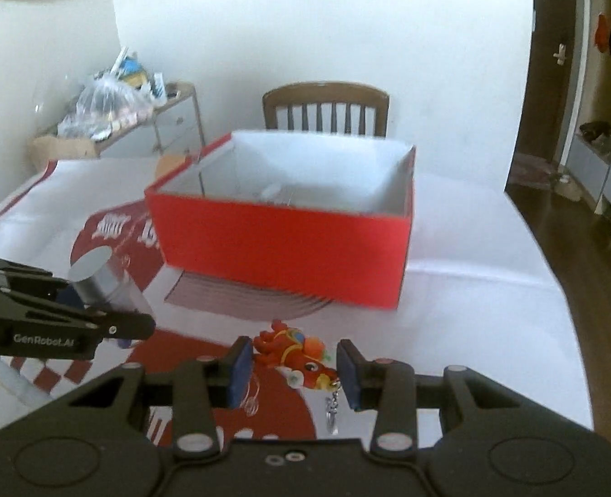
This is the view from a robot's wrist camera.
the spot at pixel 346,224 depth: 284 millimeters
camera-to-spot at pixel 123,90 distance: 869 millimeters
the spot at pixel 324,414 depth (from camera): 259 millimeters
